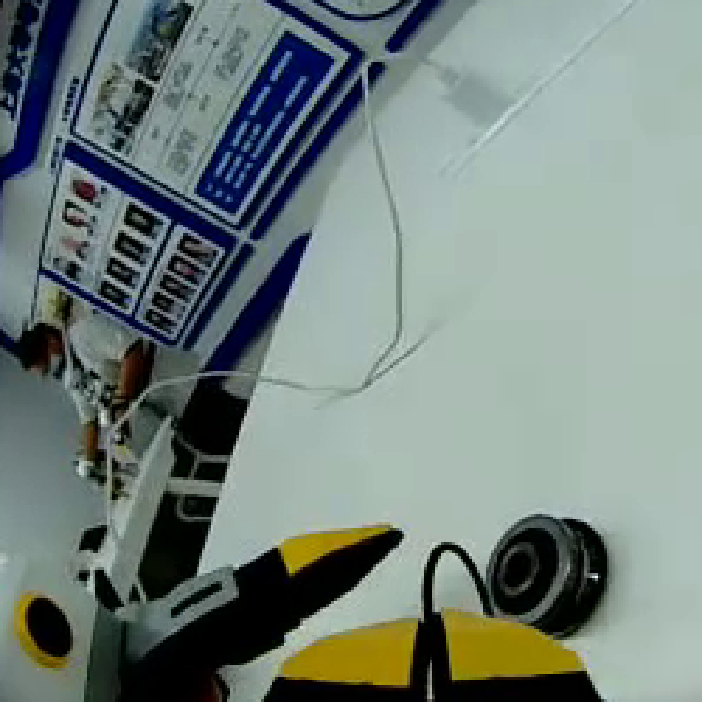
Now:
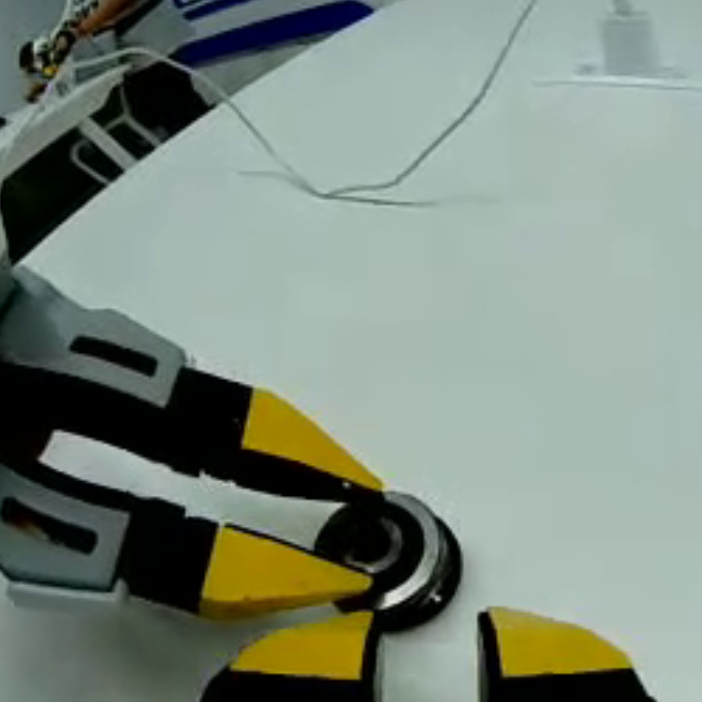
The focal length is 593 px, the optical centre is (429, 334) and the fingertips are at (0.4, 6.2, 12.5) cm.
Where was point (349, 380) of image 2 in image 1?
[452, 487]
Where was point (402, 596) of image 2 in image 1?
[550, 602]
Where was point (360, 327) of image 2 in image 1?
[437, 448]
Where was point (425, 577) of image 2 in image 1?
[565, 575]
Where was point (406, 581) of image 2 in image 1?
[550, 587]
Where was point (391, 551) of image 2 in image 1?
[532, 568]
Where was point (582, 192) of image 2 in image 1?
[518, 228]
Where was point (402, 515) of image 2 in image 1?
[532, 533]
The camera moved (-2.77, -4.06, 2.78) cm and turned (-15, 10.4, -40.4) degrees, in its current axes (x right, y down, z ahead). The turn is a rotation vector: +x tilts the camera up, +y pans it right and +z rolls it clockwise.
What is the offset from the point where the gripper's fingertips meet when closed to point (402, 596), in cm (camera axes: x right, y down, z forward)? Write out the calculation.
Same point in image 1: (550, 602)
Lens distortion: large, but it mostly cancels out here
With the camera's turn undone = (550, 602) rotated by (15, -10.4, 40.4) degrees = (308, 421)
Parallax in y = 421 - 596 = -175 px
Pixels from centre = 421 - 334 = 87 px
Depth = (focal length × move down - pixels from centre × move ahead) / parallax = (593 × (-4.06) - 87 × 2.78) / (-175) = (-2407.58 - 241.86) / (-175) = -2649.44 / (-175) = 15.1 cm
Right of the camera ≈ -0.7 cm
Down from the camera ≈ 7.2 cm
From the fingertips = (right, down, depth) - fingertips = (-0.7, 7.2, 15.1) - (0.4, 6.2, 12.5) = (-1.1, 1.0, 2.6) cm
Would the fingertips close on that exact spot? no
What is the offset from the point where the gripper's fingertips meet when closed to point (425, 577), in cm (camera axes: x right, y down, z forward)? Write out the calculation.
Same point in image 1: (565, 575)
Lens distortion: large, but it mostly cancels out here
With the camera's turn undone = (565, 575) rotated by (15, -10.4, 40.4) degrees = (334, 411)
Parallax in y = 411 - 577 = -166 px
Pixels from centre = 411 - 334 = 77 px
Depth = (focal length × move down - pixels from centre × move ahead) / parallax = (593 × (-4.06) - 77 × 2.78) / (-166) = (-2407.58 - 214.06) / (-166) = -2621.64 / (-166) = 15.8 cm
Right of the camera ≈ -0.1 cm
Down from the camera ≈ 6.9 cm
From the fingertips = (right, down, depth) - fingertips = (-0.1, 6.9, 15.8) - (0.4, 6.2, 12.5) = (-0.5, 0.7, 3.3) cm
Would the fingertips close on that exact spot? no
